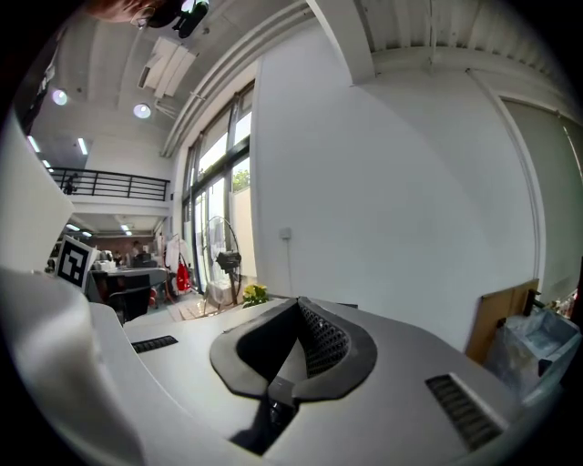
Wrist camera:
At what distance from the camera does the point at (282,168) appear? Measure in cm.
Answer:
Around 110.4 cm
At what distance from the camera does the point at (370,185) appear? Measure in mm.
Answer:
Around 765 mm
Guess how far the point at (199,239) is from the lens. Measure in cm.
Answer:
Around 274.1 cm
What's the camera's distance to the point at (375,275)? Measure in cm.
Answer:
Around 74.9 cm
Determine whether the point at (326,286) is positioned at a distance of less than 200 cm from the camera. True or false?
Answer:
True
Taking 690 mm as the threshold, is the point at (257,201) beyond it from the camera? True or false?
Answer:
True
